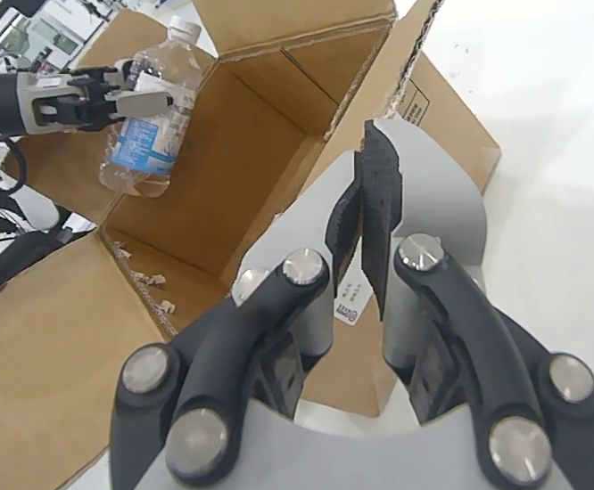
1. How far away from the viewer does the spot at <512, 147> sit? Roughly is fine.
The camera's distance to the spot at <512, 147> comes out to 33 centimetres.
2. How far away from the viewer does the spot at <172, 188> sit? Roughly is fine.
The spot at <172, 188> is at a depth of 48 centimetres.
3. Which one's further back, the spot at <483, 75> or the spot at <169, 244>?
Between the spot at <169, 244> and the spot at <483, 75>, the one that lies farther from the camera is the spot at <169, 244>.
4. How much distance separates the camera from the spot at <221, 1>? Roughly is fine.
The spot at <221, 1> has a depth from the camera of 40 centimetres.
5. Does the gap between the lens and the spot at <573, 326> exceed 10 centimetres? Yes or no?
Yes
